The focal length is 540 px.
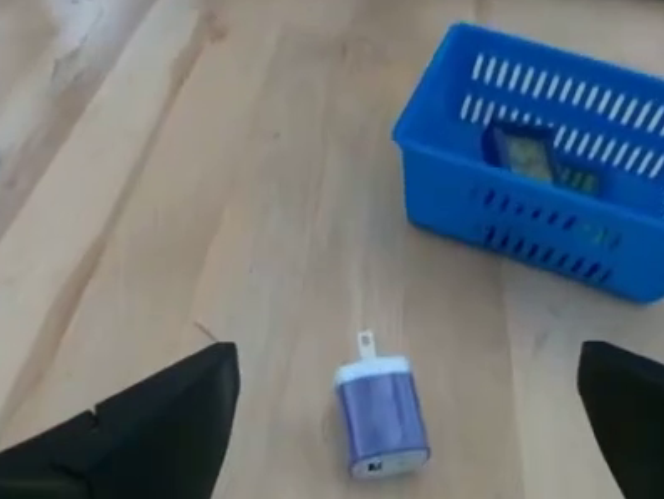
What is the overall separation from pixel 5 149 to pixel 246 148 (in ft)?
0.406

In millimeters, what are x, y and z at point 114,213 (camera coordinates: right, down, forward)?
(-104, -17, 266)

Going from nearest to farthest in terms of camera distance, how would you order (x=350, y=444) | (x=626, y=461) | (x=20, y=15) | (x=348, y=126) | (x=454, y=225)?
1. (x=626, y=461)
2. (x=350, y=444)
3. (x=454, y=225)
4. (x=348, y=126)
5. (x=20, y=15)

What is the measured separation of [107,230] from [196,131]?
3.20 inches

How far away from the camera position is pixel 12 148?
29.1 centimetres

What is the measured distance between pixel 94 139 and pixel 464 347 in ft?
0.728

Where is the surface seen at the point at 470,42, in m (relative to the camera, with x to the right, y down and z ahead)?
(0.074, -0.109, 0.288)

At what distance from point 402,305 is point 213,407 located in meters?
0.158

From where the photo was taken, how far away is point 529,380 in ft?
0.719

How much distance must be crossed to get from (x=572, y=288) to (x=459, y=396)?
0.277 feet

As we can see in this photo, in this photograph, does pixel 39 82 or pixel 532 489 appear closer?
pixel 532 489

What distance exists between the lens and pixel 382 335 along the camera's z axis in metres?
0.229

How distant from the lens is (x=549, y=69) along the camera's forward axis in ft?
0.931

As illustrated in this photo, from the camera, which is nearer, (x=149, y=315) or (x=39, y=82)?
(x=149, y=315)

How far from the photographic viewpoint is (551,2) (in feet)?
1.449

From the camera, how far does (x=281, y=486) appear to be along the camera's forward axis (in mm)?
187

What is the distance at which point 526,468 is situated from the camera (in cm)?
19.5

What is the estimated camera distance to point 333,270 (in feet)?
0.825

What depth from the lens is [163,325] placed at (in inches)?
8.93

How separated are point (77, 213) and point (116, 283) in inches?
1.95

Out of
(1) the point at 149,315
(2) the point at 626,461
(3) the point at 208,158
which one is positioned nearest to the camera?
(2) the point at 626,461

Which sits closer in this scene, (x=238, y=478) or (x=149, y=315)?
(x=238, y=478)

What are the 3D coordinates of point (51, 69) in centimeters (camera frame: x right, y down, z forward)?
(-17.0, -10.8, 33.8)
